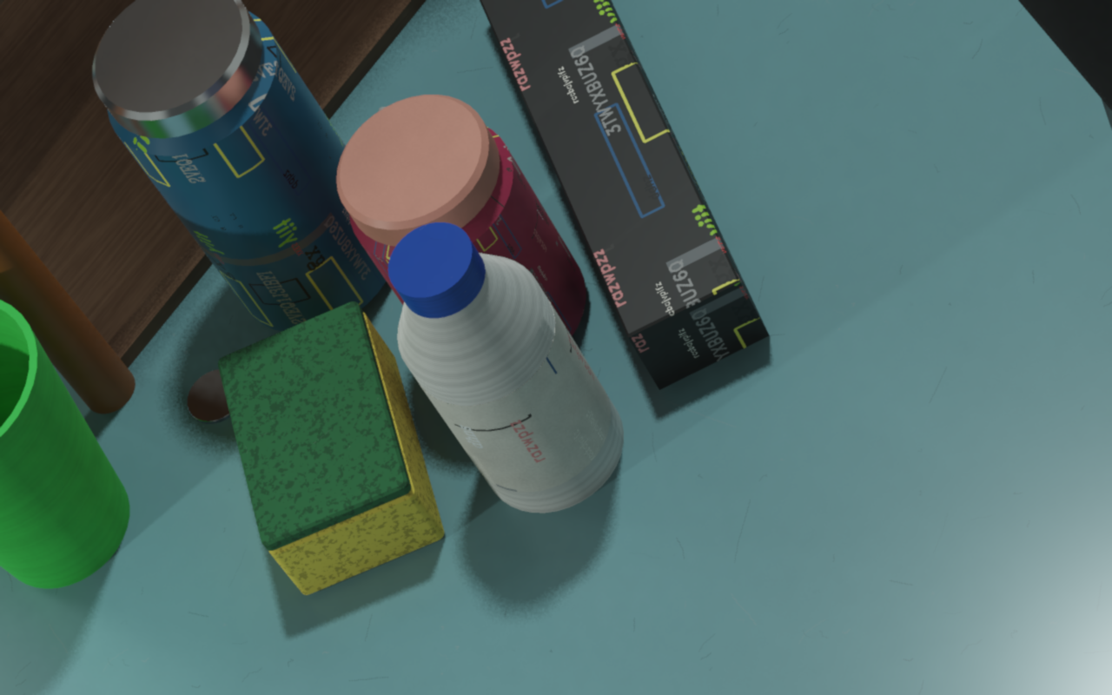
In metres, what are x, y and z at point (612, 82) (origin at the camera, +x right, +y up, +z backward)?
(0.021, 0.097, -1.410)

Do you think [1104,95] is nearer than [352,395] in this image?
Yes

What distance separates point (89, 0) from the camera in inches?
61.67

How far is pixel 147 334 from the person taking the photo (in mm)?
1465

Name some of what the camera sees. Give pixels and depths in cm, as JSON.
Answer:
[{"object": "bottle", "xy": [503, 371], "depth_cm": 129.3}, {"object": "jar", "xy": [236, 153], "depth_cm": 134.9}]

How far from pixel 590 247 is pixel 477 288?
0.10m

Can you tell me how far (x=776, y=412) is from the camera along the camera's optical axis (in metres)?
1.35

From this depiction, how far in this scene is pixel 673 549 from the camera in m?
1.34

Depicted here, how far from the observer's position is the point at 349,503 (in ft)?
4.41

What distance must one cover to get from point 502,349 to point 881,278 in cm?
15.8

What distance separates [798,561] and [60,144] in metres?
0.38

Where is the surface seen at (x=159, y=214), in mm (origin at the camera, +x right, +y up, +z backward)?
(-154, 52, -1492)

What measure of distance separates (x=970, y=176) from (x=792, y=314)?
0.268 feet

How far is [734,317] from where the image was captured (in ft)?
4.45

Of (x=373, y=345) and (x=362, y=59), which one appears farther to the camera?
(x=362, y=59)

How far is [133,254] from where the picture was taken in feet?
4.87

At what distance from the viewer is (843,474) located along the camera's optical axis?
133.1 cm

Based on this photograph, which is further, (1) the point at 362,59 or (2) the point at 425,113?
(1) the point at 362,59
